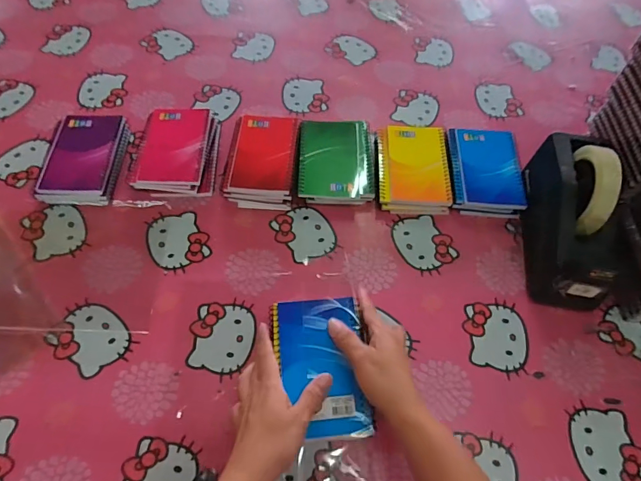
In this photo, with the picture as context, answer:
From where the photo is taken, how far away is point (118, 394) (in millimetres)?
434

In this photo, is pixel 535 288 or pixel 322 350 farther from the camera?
pixel 535 288

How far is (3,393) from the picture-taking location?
427mm

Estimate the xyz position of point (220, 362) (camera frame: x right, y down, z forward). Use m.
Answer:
(-0.110, 0.135, 0.453)

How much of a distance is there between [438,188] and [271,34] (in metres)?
0.430

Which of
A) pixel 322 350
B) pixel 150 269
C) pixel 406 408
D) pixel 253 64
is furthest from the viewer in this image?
pixel 253 64

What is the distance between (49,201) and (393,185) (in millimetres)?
450

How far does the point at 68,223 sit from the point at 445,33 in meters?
0.703

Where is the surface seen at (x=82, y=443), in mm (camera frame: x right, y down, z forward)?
(-239, 204, 412)

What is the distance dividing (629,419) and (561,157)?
304 mm

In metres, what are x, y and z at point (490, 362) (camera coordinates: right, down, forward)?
(0.194, 0.139, 0.467)

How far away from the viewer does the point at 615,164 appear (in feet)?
1.433

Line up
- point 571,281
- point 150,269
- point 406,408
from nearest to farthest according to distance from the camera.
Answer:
point 406,408
point 571,281
point 150,269

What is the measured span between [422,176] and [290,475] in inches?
15.48

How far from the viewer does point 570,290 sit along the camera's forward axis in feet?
1.518

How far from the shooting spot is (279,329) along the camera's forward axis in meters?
0.419

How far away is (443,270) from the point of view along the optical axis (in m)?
0.521

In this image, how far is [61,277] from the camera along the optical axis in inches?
19.34

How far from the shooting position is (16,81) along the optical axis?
0.644 meters

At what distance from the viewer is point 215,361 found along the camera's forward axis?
45.3cm

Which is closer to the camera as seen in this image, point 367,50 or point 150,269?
point 150,269

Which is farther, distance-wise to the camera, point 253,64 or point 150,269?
point 253,64

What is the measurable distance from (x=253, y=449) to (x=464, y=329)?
282mm
